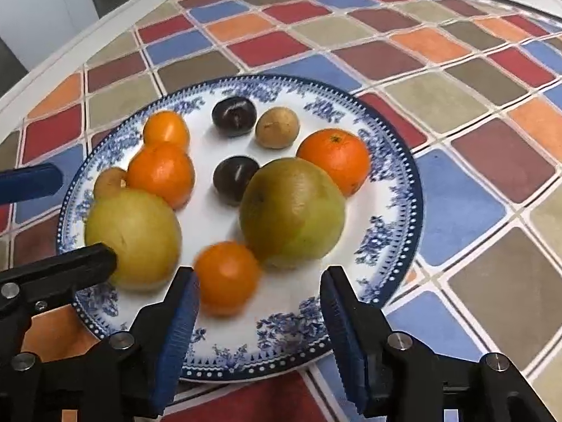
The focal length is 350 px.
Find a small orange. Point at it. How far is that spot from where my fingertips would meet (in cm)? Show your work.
Where the fingertips would meet: at (262, 278), depth: about 12.9 cm
Small orange: at (227, 276), depth: about 13.7 cm
Forward = object depth - fingertip depth = 13.7 - 12.9 = 0.8 cm
Right of the fingertips: about -1.4 cm
Down from the fingertips: about 0.2 cm
Total distance = sqrt(forward^2 + right^2 + down^2) = sqrt(0.8^2 + (-1.4)^2 + 0.2^2) = 1.6 cm
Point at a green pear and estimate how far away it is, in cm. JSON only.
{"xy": [292, 212], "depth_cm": 13.6}
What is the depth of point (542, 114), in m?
0.221
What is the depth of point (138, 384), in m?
0.067
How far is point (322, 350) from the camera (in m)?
0.126
